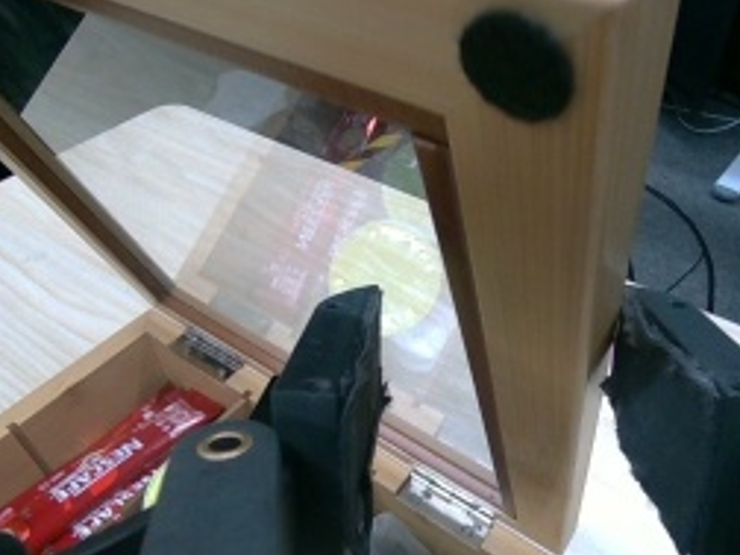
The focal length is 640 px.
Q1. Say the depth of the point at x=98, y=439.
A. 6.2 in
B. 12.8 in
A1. B

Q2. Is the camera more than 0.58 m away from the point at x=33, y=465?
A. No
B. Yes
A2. A

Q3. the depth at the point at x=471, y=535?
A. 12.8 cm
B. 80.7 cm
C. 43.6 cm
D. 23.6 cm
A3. D

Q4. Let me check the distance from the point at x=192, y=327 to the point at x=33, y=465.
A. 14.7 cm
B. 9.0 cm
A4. B

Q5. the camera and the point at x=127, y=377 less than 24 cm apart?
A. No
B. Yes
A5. A

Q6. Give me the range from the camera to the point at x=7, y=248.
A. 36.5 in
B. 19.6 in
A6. B

